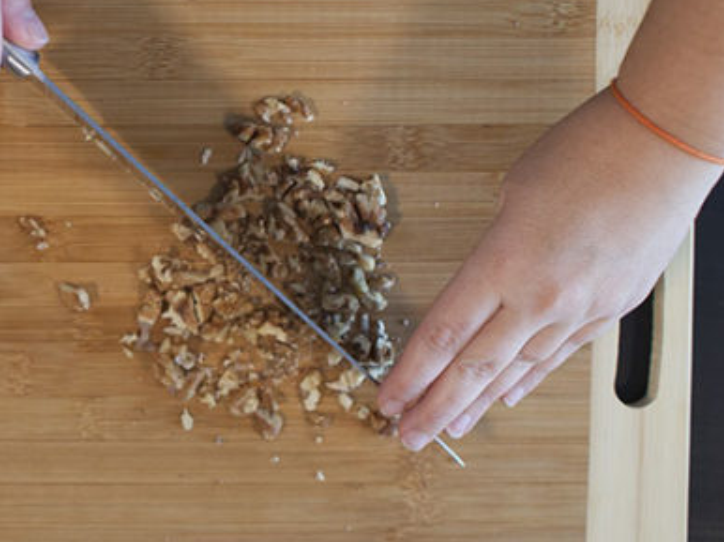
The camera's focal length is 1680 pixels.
distance between the chopped walnut pile near (301, 259) and the wooden cutting board near (72, 434): 4.8in
measured depth of the orange bracelet near (666, 134): 23.0in
the wooden cutting board near (72, 434) observed depth: 28.0in
depth reading for the chopped walnut pile near (301, 259): 27.6in
